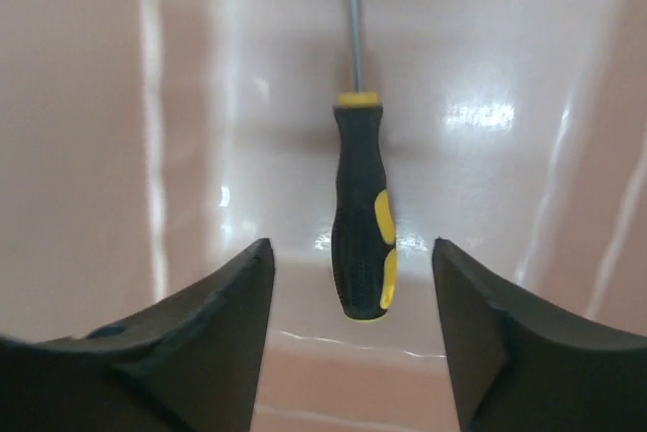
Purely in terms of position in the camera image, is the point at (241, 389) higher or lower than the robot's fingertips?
In the camera image, the point at (241, 389) appears lower than the robot's fingertips.
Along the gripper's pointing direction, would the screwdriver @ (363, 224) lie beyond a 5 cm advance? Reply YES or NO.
NO.
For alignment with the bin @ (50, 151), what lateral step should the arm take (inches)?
6.3 in left, more or less.
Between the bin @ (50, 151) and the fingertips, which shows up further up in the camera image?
In the camera image, the bin @ (50, 151) appears further up.
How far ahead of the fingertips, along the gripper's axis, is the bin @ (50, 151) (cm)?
About 8.0 cm.
